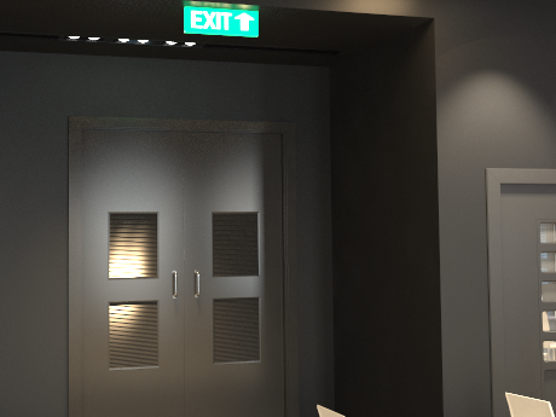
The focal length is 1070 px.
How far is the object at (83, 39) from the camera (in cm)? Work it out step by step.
Edges: (58, 38), (115, 41)
Real size ~ 44.9 cm
Apparent size = sqrt((115 - 58)**2 + (41 - 38)**2) = 57 px
Distance from the camera = focal length * real size / apparent size = 1070 * 44.9 / 57 = 842.9 cm
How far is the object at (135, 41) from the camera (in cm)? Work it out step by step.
Edges: (115, 40), (161, 42)
Real size ~ 37.6 cm
Apparent size = sqrt((161 - 115)**2 + (42 - 40)**2) = 46 px
Distance from the camera = focal length * real size / apparent size = 1070 * 37.6 / 46 = 874.6 cm
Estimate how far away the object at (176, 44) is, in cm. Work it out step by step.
Edges: (151, 43), (196, 44)
Real size ~ 37.6 cm
Apparent size = sqrt((196 - 151)**2 + (44 - 43)**2) = 45 px
Distance from the camera = focal length * real size / apparent size = 1070 * 37.6 / 45 = 894.0 cm
